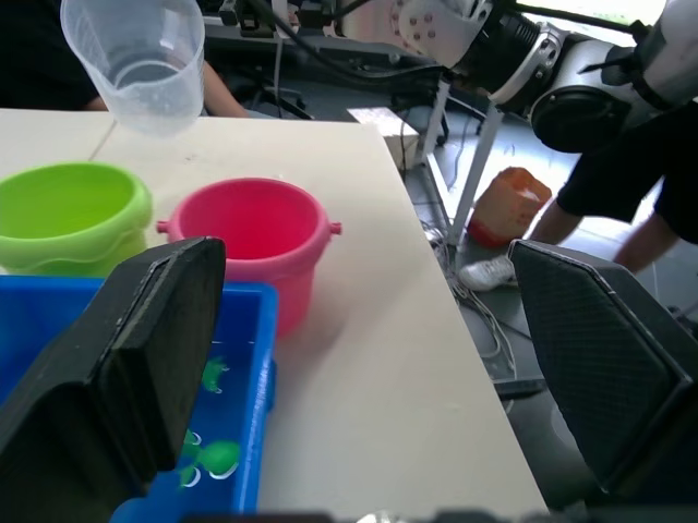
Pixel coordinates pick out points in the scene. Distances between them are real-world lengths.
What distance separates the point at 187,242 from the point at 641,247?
1251mm

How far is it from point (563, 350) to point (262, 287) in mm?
219

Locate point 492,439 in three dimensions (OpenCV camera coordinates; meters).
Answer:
(0.097, 0.122, 0.290)

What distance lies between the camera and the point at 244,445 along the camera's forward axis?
0.646 ft

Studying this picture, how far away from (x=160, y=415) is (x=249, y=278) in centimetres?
22.1

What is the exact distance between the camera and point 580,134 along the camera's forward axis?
32.7cm

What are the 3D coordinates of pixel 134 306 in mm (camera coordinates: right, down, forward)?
(-32, 7, 63)

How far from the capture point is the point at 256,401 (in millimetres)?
214

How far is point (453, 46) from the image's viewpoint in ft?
1.05

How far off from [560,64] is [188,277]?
0.34 m

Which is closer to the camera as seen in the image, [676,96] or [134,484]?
[134,484]

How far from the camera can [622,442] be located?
6.4 cm

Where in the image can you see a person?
(633,163)

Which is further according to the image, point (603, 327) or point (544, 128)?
point (544, 128)

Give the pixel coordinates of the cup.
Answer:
(136, 60)

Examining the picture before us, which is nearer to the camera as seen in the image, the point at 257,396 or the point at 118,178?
the point at 257,396

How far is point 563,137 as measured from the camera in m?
0.34

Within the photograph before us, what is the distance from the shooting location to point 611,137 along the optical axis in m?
0.33

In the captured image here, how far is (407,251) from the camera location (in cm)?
45.5
